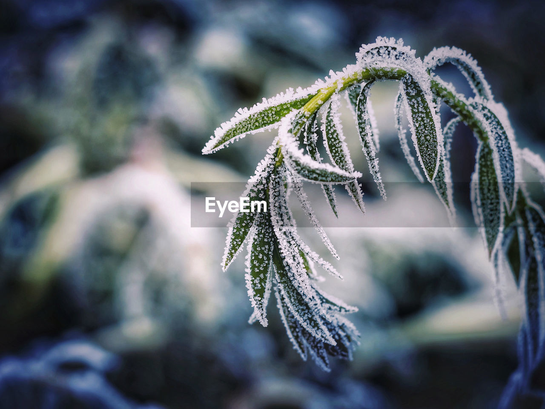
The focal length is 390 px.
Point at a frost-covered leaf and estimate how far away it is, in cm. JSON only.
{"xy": [247, 217], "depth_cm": 12.2}
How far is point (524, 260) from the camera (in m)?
0.182
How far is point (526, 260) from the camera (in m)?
0.182
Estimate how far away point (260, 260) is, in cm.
12.2
